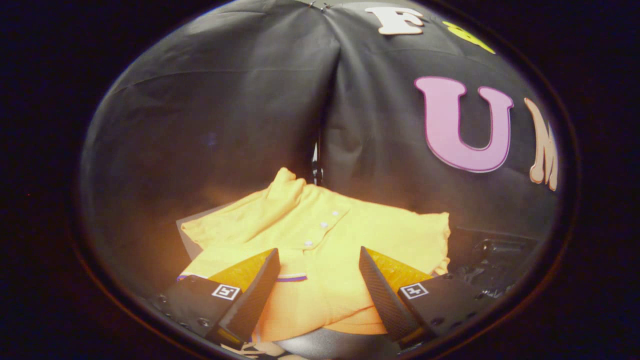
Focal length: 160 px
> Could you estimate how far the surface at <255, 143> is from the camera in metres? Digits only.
0.350
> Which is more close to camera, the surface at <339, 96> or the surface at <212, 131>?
surface at <212, 131>
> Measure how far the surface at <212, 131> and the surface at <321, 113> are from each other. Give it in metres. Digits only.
0.316
